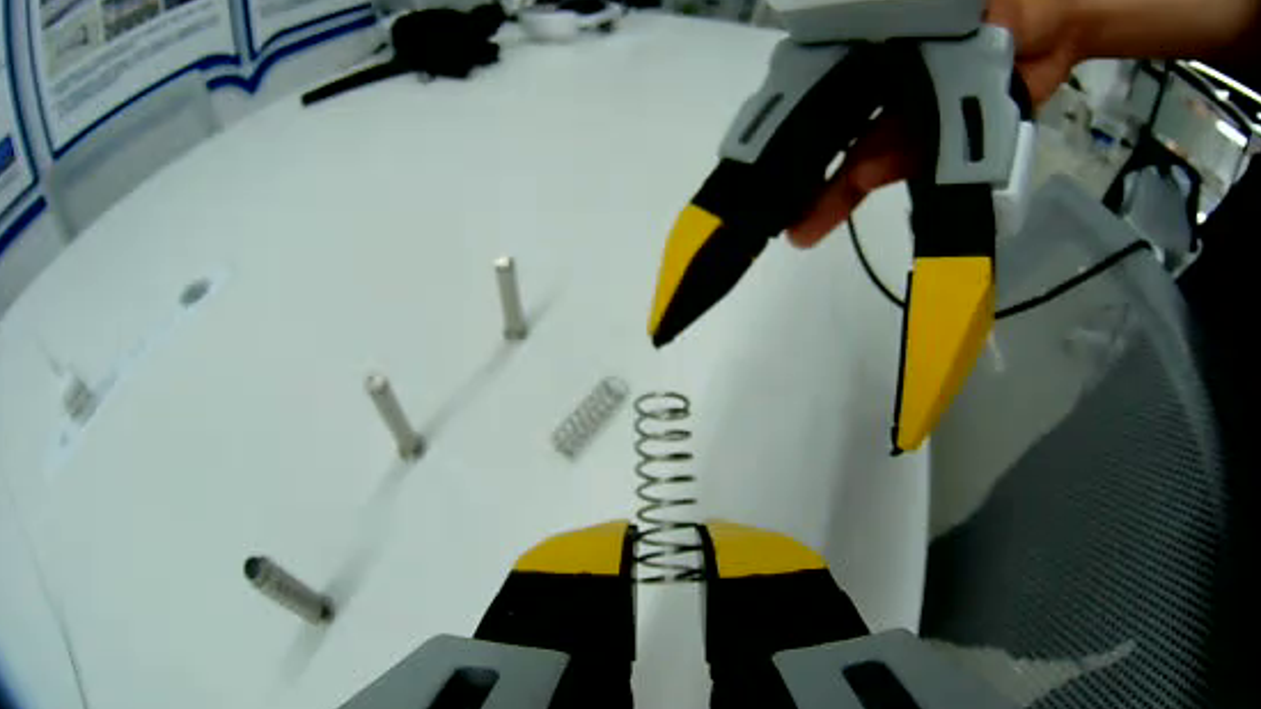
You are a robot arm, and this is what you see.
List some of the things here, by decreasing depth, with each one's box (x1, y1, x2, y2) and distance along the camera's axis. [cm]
- silver metal bolt: [495, 257, 527, 342]; 26.6 cm
- silver metal bolt: [365, 374, 426, 461]; 22.1 cm

